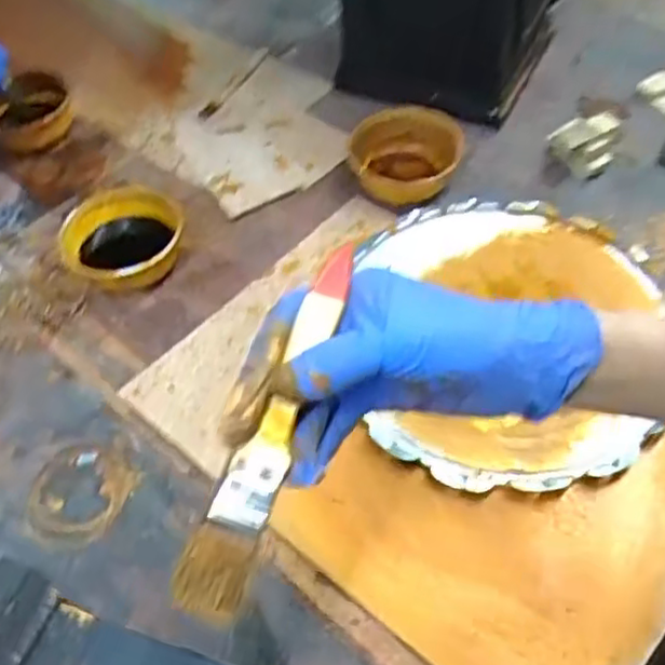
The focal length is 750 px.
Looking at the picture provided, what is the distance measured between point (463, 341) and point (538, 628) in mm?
297

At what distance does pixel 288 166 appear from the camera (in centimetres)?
81.0

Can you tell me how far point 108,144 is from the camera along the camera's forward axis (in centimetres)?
86.1

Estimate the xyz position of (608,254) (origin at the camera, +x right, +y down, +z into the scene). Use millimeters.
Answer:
(254, -72, 684)

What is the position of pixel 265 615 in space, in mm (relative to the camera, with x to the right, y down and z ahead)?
(-47, 199, 522)

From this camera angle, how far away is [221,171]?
2.650ft

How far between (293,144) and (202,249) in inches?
7.32

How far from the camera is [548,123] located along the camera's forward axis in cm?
82.3

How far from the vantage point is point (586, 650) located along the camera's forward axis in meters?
0.49

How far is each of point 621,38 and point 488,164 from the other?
0.22 metres

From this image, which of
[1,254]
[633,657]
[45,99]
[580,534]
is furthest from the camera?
[45,99]

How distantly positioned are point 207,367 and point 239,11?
591 millimetres

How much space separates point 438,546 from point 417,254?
0.964 feet

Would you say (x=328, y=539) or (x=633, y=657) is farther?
(x=328, y=539)

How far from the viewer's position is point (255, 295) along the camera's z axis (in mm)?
701

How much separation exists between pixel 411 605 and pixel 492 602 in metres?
0.06

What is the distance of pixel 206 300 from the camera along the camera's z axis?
70.3 cm

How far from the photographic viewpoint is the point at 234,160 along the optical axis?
80.6 centimetres

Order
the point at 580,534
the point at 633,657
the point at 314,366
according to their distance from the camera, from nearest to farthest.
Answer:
the point at 314,366, the point at 633,657, the point at 580,534

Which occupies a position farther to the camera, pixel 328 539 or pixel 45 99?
pixel 45 99

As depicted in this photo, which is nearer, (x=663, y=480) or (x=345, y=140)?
(x=663, y=480)

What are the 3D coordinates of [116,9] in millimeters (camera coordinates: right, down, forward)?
(-282, -421, 997)

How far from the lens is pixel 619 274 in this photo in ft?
2.21
